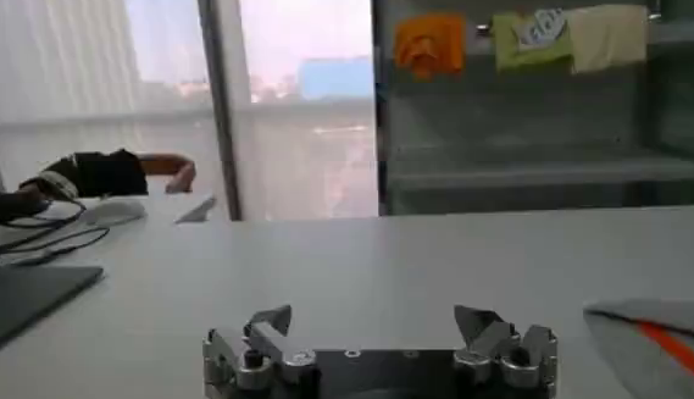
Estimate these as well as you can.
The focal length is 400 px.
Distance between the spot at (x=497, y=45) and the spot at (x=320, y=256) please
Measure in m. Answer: 0.85 meters
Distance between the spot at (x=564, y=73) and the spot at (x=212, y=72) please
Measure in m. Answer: 1.40 meters
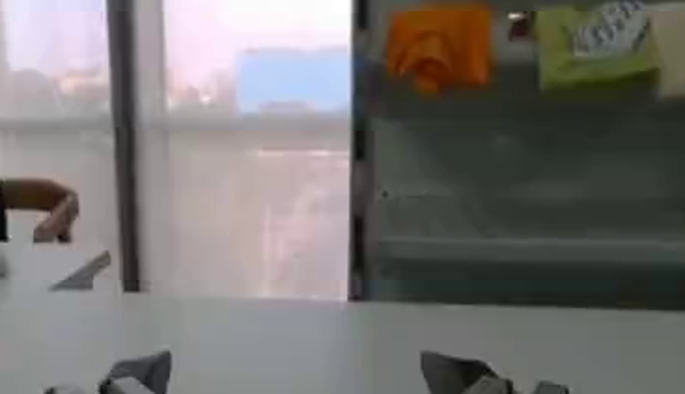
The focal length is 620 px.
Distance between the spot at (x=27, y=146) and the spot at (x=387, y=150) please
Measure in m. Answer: 1.16 meters
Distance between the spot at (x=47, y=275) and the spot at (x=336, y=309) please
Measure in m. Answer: 0.37 meters
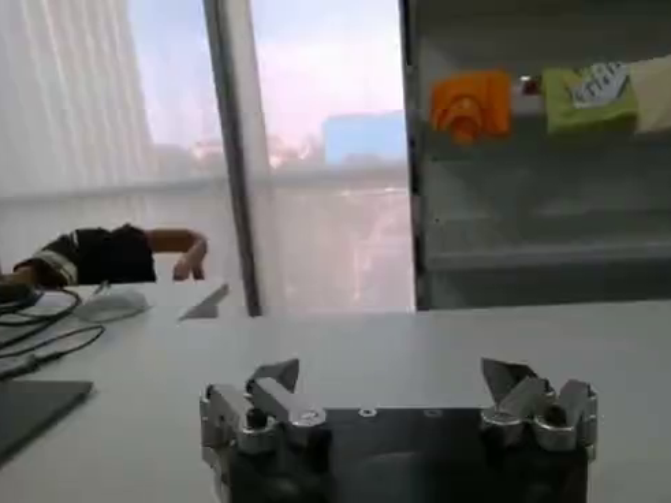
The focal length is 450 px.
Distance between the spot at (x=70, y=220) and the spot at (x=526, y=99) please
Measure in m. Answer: 1.94 meters
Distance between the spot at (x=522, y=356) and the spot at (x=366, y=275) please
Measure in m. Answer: 1.39 meters
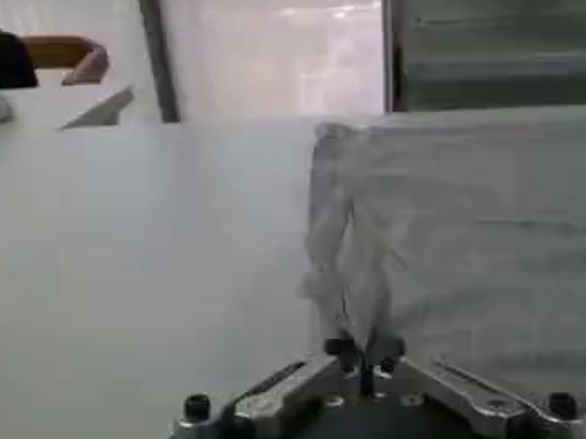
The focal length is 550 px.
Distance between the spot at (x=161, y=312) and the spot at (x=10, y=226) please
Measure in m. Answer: 0.17 meters
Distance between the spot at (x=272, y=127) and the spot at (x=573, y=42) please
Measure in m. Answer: 0.79 meters
